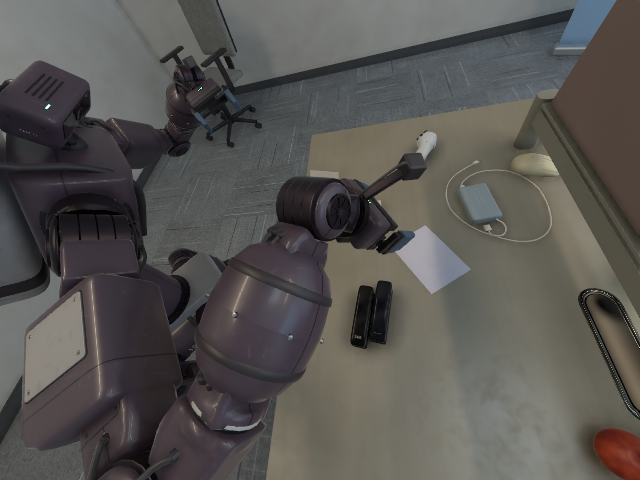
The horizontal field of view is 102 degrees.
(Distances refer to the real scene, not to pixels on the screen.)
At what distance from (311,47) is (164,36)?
1.410m

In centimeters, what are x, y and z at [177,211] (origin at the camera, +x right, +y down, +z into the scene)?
(-115.7, -23.1, 209.2)

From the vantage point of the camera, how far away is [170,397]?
315 mm

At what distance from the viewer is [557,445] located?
1.317 feet

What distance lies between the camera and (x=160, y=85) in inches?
104.91

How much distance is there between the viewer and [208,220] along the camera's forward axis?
6.395ft

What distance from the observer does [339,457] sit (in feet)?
1.500

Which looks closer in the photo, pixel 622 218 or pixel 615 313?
pixel 622 218

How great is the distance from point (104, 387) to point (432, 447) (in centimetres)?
48.8

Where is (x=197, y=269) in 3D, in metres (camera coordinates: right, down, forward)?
(-0.453, 0.109, 0.954)

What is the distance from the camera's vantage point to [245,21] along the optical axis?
91.25 inches

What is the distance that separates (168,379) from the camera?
0.327 m

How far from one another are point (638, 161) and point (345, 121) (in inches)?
78.88

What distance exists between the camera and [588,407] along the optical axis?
1.361ft

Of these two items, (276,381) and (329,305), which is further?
(329,305)

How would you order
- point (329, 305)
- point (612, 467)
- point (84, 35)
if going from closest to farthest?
point (329, 305)
point (612, 467)
point (84, 35)

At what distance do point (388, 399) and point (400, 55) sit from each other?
2914 millimetres

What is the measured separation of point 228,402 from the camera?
233 millimetres

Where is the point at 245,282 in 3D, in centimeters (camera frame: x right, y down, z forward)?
(-6.7, 3.8, 23.3)

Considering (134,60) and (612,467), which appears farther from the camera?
(134,60)

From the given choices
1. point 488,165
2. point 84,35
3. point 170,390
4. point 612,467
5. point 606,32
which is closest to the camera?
point 170,390

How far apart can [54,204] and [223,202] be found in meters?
1.631

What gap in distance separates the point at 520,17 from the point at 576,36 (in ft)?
1.734
